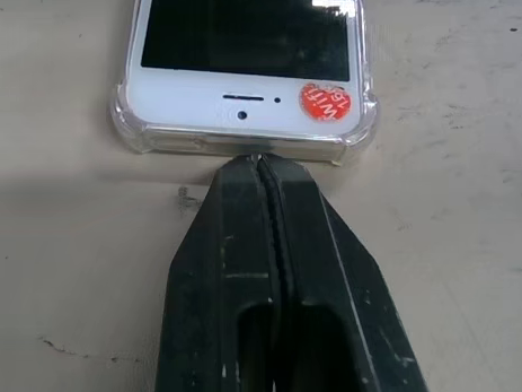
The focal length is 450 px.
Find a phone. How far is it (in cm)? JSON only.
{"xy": [248, 43], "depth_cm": 11.0}
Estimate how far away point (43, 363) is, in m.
0.084
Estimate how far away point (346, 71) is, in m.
0.107
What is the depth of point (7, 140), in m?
0.107
